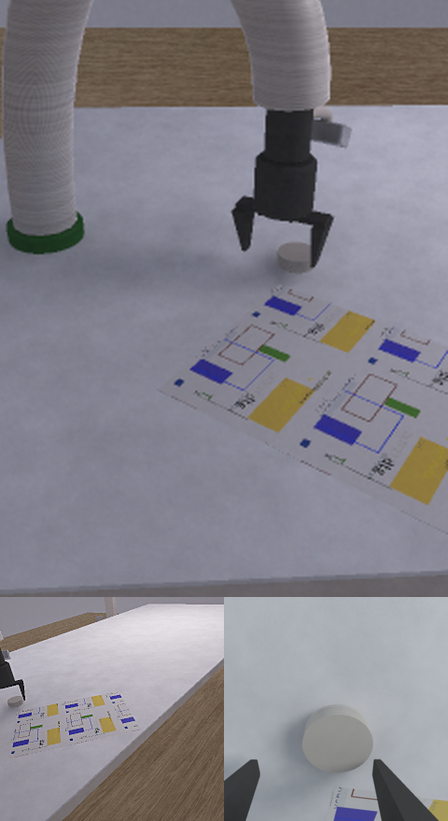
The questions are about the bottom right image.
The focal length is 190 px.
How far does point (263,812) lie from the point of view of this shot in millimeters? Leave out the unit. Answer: 168
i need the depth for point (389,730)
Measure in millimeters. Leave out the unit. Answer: 135
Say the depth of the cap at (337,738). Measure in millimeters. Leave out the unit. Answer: 119
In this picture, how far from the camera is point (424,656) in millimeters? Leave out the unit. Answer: 115
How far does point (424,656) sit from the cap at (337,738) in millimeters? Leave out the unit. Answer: 71
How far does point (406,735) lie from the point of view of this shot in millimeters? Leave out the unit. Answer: 138
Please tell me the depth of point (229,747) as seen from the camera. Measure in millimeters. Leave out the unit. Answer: 138
